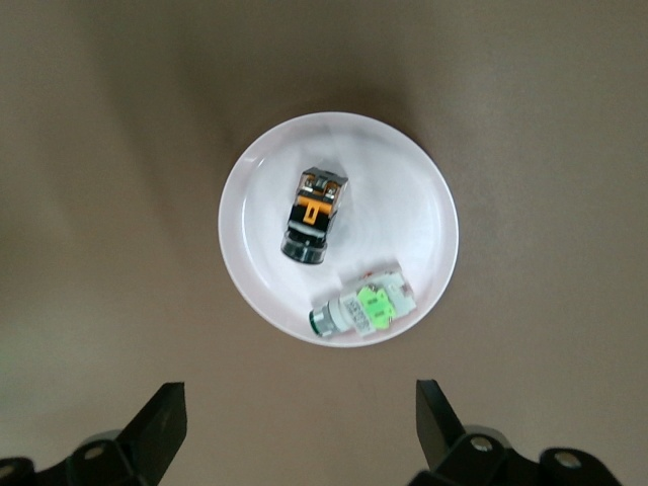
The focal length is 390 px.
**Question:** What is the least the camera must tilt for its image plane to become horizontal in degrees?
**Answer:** 22 deg.

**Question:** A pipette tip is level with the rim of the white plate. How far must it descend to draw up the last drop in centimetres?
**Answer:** 1.3 centimeters.

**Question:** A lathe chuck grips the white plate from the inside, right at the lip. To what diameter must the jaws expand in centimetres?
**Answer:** 17.6 centimeters.

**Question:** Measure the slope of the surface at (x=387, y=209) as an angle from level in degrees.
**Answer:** 3 deg.

